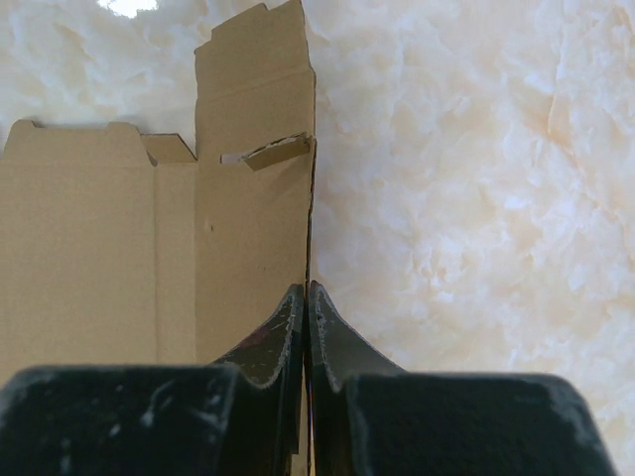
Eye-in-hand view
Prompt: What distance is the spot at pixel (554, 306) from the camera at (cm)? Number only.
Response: 29.1

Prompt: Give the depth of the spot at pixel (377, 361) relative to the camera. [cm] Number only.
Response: 8.0

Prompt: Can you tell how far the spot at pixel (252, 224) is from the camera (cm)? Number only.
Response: 17.6

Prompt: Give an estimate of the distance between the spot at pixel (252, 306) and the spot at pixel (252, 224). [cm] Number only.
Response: 3.8

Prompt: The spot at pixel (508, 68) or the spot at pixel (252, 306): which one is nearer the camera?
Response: spot at pixel (252, 306)

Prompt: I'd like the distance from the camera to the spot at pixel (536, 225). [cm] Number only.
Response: 27.9

